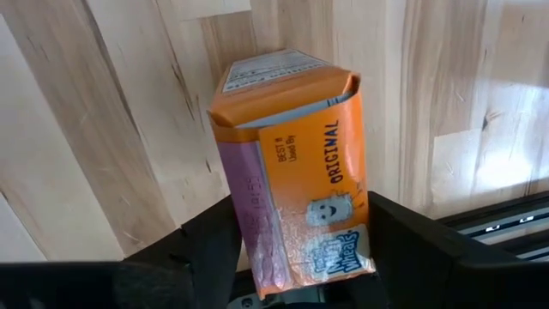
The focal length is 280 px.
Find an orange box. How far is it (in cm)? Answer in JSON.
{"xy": [286, 110], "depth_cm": 7.1}
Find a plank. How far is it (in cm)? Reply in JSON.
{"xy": [52, 25], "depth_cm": 15.5}
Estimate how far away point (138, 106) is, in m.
0.179
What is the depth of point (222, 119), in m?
0.072
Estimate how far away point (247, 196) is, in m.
0.080
